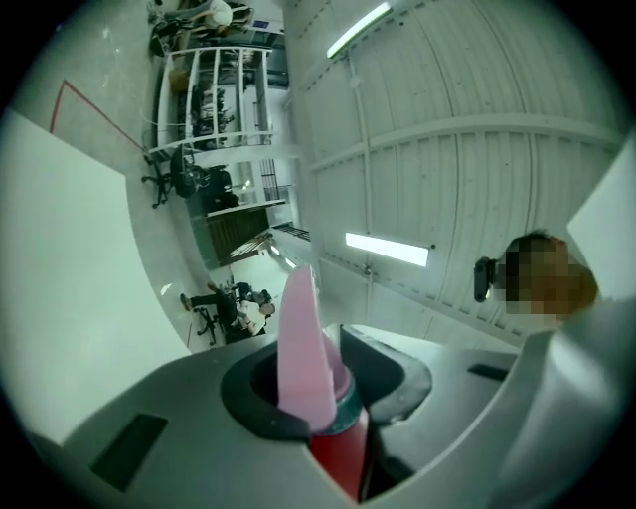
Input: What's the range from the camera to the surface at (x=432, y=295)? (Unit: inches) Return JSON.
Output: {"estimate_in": 66.6}
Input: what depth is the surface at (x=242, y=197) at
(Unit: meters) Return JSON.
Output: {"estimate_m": 6.321}
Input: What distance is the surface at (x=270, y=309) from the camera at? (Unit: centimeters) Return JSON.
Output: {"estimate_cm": 238.0}
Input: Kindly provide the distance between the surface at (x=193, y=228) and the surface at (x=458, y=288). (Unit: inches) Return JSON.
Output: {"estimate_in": 162.7}
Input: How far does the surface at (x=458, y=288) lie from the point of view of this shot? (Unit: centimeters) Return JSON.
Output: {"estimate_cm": 136.8}
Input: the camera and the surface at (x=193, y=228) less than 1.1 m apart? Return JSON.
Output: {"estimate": false}
